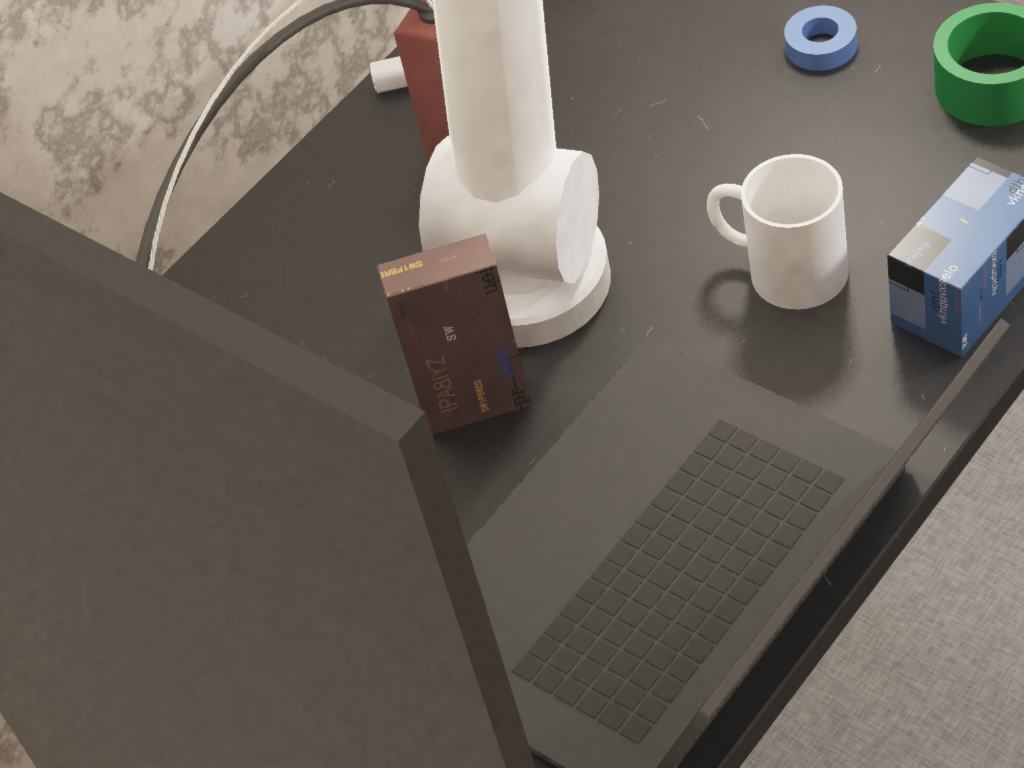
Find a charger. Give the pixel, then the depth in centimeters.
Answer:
(388, 75), 202.0 centimeters

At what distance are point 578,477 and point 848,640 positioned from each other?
1.023 m

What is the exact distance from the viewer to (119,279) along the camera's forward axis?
112.5cm

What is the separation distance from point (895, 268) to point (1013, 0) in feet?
5.565

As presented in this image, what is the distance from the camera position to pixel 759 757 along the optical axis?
256.7 cm

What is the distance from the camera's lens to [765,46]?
1.993 meters

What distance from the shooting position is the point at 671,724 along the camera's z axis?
5.119 feet

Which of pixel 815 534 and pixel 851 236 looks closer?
pixel 815 534

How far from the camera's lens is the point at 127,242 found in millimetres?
2249

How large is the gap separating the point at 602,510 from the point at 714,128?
41.7cm

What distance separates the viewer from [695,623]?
1.608 m

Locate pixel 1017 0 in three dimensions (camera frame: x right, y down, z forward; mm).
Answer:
(734, -557, 3284)

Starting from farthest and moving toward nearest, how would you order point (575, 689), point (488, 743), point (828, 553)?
point (575, 689), point (828, 553), point (488, 743)

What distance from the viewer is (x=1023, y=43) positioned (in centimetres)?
191.5

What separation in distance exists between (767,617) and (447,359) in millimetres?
315

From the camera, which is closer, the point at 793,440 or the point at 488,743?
the point at 488,743

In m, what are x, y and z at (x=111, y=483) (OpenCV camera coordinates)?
(-0.238, 0.059, 1.342)

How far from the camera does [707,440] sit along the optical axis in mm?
1710
